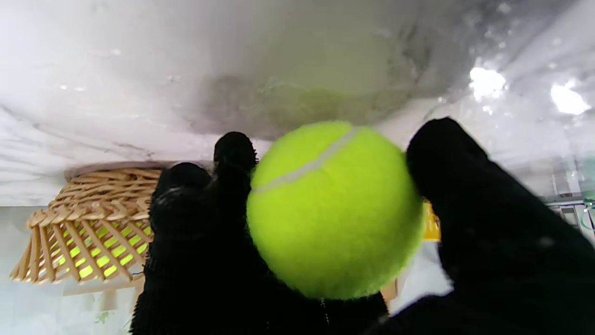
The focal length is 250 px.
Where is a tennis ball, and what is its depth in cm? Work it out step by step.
Location: (333, 210)
Endpoints: (302, 126), (365, 295)
Size in the image = sqrt((365 - 302)^2 + (295 - 126)^2) = 180 px
Physical size: about 6.1 cm
Distance = focal length * physical size / size in the image = 250 * 6.1 / 180 = 8.5 cm
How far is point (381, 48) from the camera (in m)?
0.072
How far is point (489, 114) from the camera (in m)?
0.123
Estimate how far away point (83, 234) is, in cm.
15.7
